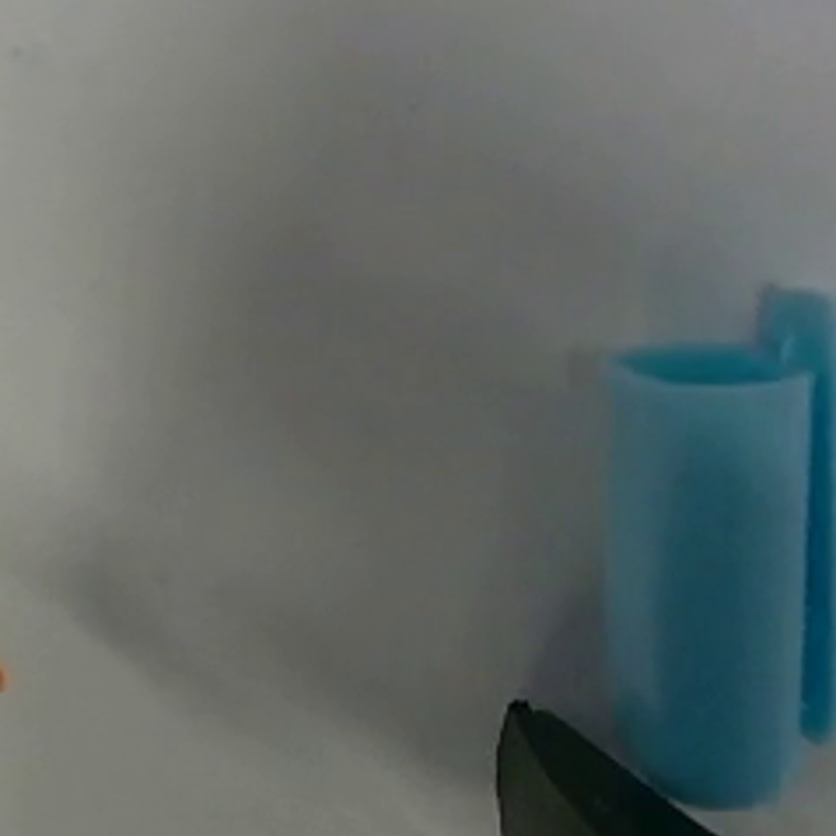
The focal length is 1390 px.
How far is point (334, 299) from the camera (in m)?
0.144
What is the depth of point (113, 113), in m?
0.148
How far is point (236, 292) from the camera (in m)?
0.148
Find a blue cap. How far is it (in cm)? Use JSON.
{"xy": [715, 564], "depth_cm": 12.6}
